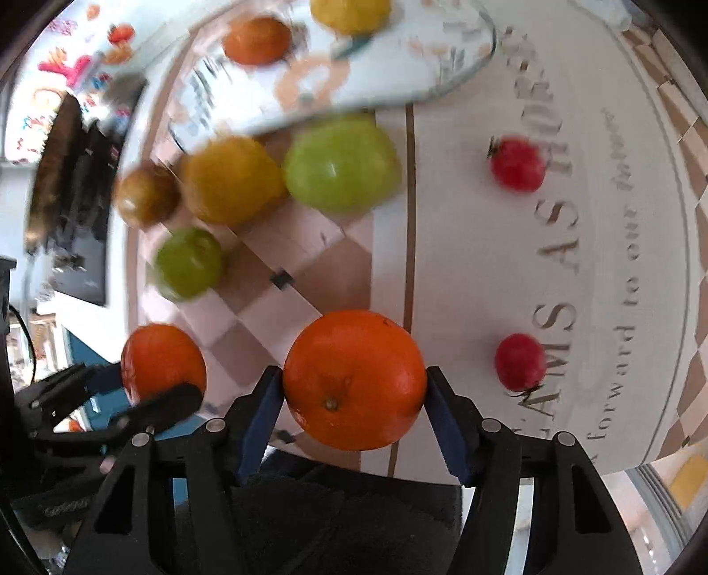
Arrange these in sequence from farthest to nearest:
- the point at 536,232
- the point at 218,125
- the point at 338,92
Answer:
the point at 218,125 > the point at 338,92 > the point at 536,232

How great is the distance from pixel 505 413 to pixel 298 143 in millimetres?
200

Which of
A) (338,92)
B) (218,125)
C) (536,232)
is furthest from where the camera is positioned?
(218,125)

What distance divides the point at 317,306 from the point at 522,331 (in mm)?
130

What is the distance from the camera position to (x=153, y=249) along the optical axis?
0.794 ft

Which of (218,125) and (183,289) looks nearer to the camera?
(183,289)

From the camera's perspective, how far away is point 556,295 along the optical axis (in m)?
0.129

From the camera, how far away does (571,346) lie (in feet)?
0.411

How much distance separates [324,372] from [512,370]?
0.097 metres

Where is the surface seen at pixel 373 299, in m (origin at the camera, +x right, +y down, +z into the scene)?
(0.012, 0.007, 0.165)

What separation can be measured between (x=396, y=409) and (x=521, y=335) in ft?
0.268

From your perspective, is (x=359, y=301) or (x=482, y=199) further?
(x=359, y=301)

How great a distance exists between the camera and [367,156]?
0.124 m

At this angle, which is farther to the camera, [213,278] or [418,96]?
[213,278]

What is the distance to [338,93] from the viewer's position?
0.155 meters

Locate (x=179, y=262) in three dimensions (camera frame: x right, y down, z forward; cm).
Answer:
(-11.9, -1.9, 16.0)

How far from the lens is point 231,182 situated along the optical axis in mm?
139

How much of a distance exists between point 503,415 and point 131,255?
0.415 meters

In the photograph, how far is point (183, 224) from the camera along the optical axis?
0.725 feet

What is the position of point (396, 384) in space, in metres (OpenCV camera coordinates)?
(0.015, 0.035, 0.093)

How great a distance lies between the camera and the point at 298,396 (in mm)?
98

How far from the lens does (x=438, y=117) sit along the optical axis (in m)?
0.145

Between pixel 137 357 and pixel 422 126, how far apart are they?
220mm
